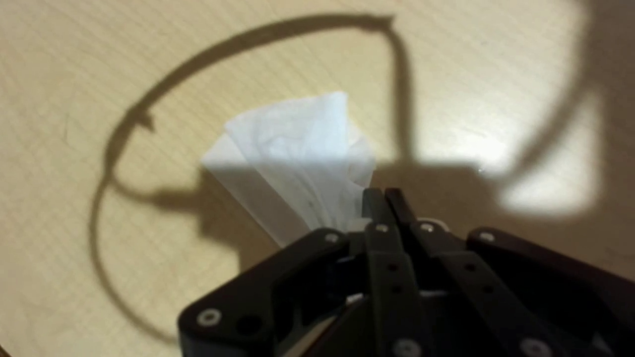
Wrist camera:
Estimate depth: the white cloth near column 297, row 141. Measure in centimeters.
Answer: Close to 19.9 cm.
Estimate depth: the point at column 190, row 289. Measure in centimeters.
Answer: Close to 21.2 cm.
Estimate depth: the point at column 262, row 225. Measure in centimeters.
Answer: Close to 20.6 cm.
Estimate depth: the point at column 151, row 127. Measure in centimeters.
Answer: Close to 21.9 cm.
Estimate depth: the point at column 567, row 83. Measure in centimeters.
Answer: Close to 18.1 cm.
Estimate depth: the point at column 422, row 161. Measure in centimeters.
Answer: Close to 19.2 cm.
